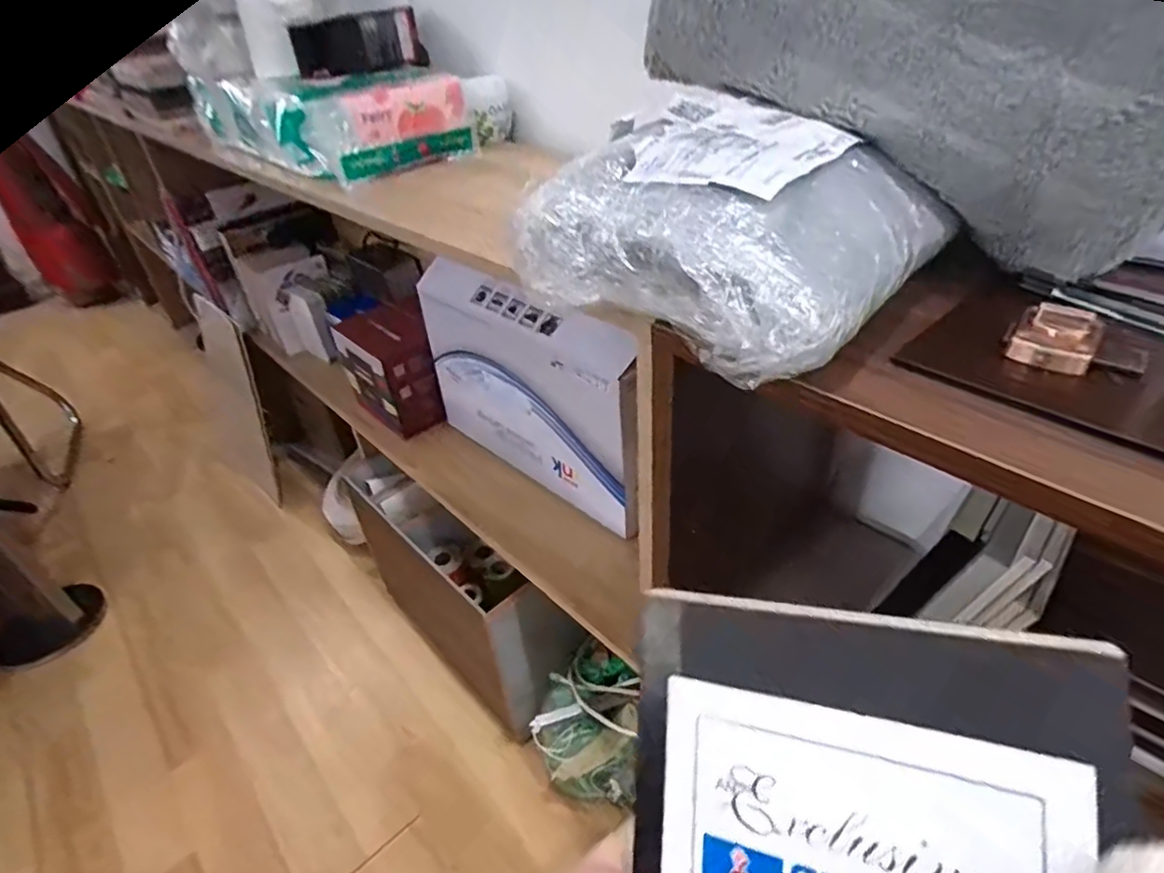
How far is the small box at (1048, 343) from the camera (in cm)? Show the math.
Edges: (1011, 325), (1098, 347)
Physical size ≈ 4.9 cm
Size in the image = √((1098 − 1011)² + (347 − 325)²) = 90 px
Focal length ≈ 610 px
Depth = focal length × physical size ÷ size in the image = 610 × 4.9 ÷ 90 = 33.2 cm
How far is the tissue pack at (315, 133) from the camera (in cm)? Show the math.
Edges: (210, 135), (473, 122)
Physical size ≈ 36.0 cm
Size in the image = √((473 − 210)² + (135 − 122)²) = 263 px
Depth = focal length × physical size ÷ size in the image = 610 × 36.0 ÷ 263 = 83.5 cm
